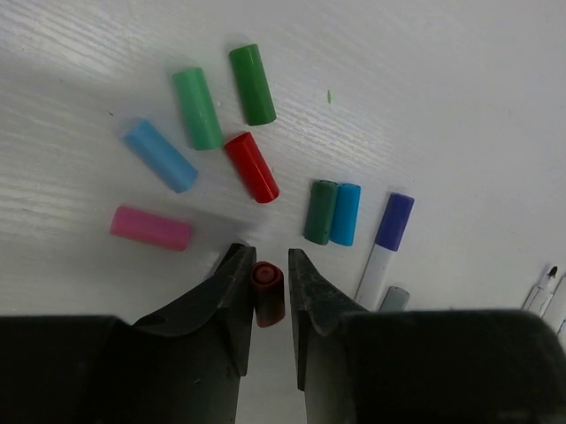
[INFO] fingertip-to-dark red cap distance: 20mm
